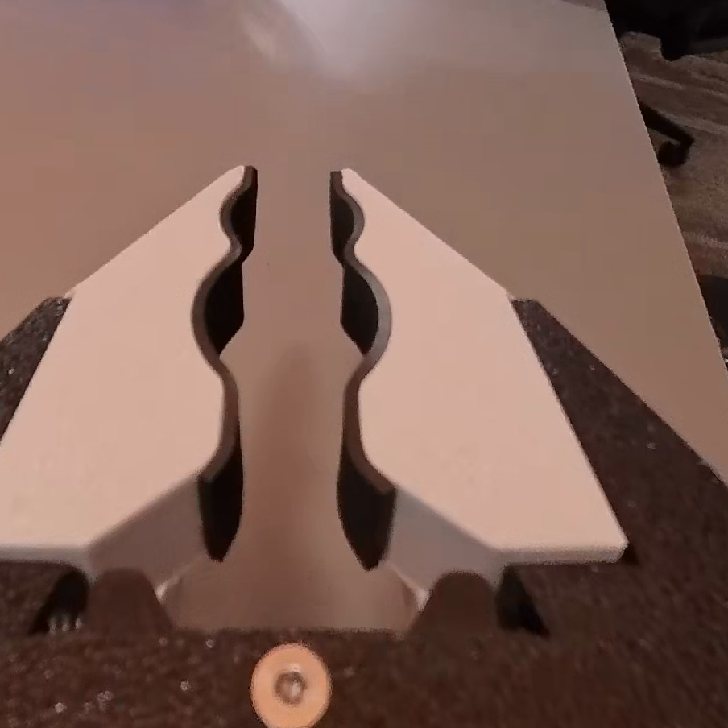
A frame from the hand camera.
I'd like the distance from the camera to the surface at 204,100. Roughly 27.7 centimeters
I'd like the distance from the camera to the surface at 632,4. Roughly 118.8 centimeters
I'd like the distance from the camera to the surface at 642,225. Roughly 30.3 centimeters
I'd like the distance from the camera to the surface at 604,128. Roughly 34.4 centimeters
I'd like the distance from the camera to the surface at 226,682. Roughly 5.5 centimeters
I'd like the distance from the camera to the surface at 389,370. Roughly 8.7 centimeters
